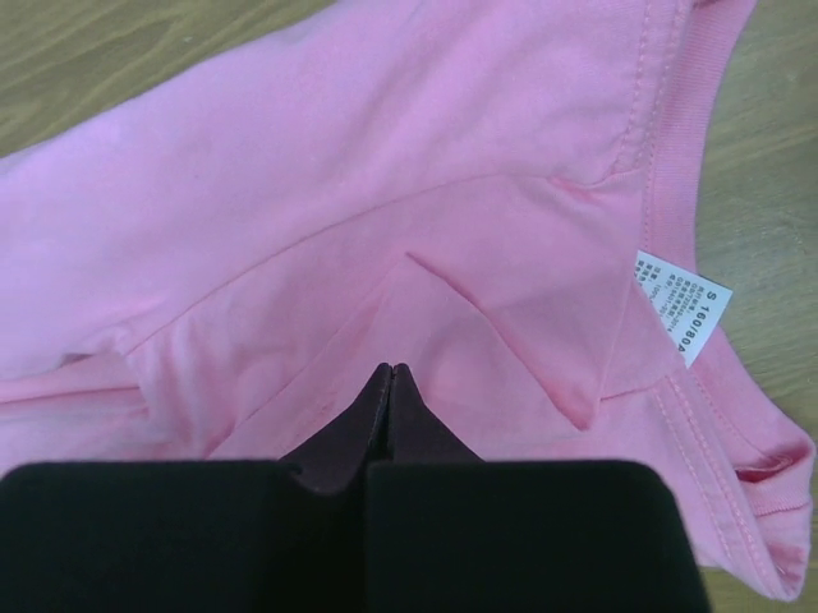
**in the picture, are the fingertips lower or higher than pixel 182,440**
higher

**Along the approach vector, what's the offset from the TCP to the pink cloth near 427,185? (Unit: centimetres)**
about 5.7 cm

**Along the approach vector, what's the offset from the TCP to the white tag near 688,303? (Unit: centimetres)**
about 2.7 cm

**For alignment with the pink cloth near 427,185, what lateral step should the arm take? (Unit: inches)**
right 0.5 in

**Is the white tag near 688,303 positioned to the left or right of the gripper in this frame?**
right

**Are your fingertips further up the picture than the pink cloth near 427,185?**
no

